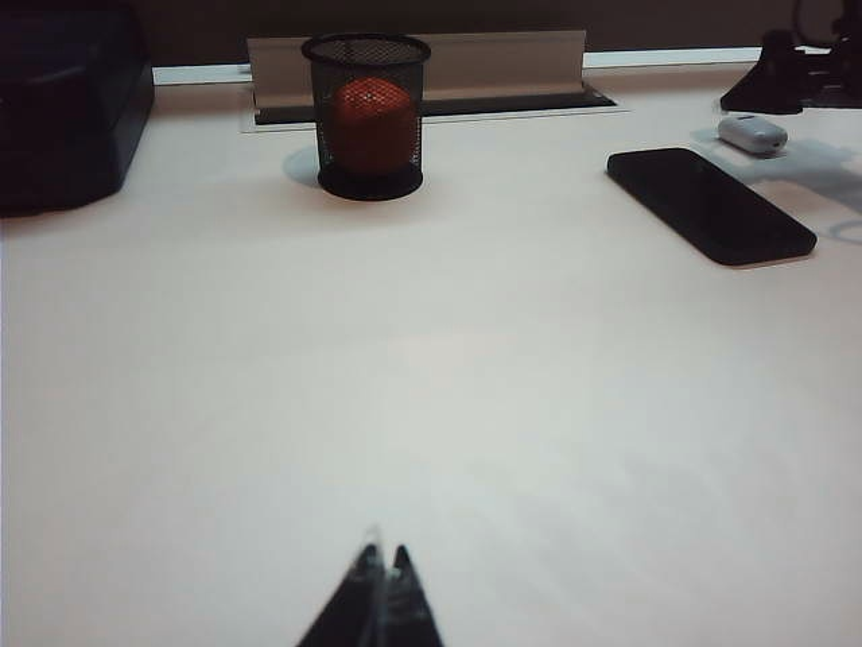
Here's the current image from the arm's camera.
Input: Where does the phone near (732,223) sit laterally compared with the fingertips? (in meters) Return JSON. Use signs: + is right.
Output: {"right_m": 0.207}
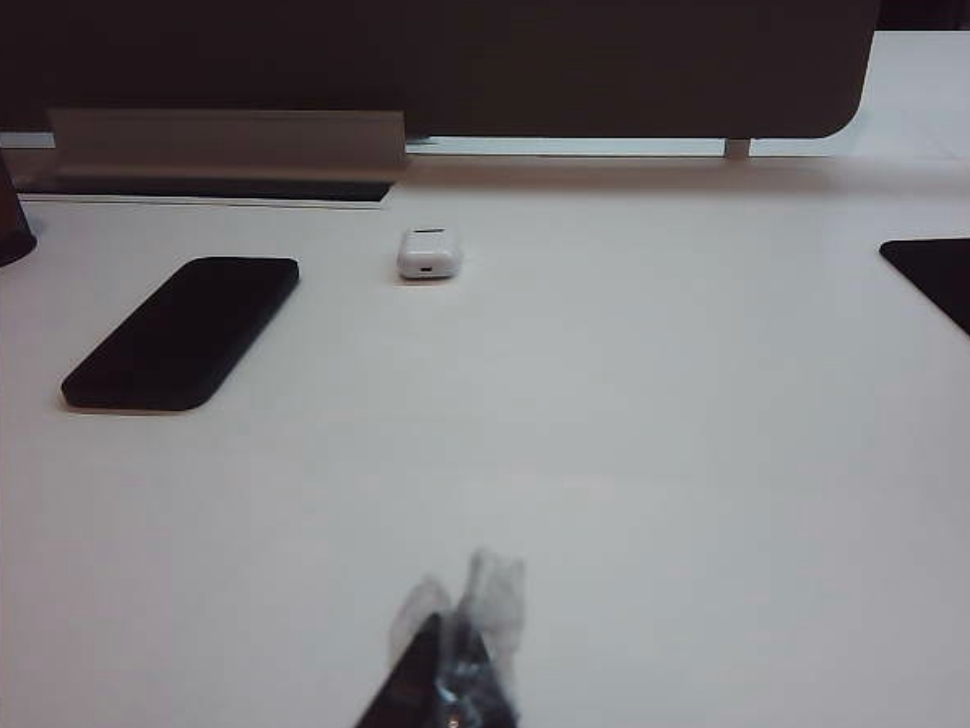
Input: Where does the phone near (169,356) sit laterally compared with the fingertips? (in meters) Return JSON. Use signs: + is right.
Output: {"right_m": -0.194}
